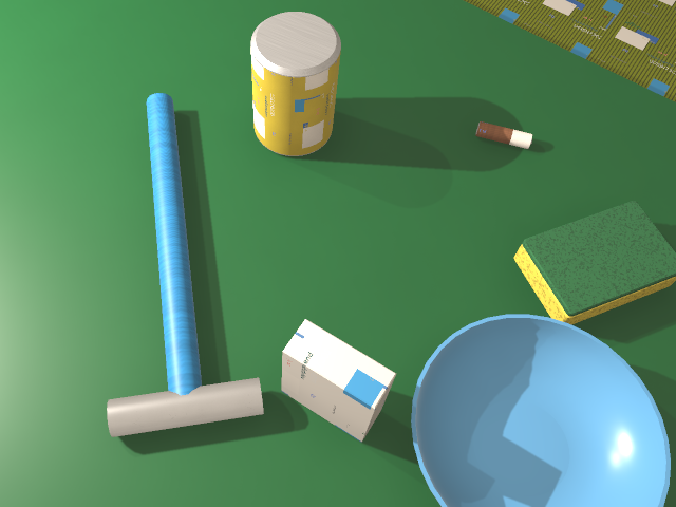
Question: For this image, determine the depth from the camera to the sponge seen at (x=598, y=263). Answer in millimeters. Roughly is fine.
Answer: 581 mm

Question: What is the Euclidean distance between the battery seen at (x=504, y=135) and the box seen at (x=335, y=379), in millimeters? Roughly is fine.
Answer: 322 mm

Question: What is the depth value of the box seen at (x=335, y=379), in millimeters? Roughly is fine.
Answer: 459 mm

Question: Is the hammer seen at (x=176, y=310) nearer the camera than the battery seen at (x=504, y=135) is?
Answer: yes

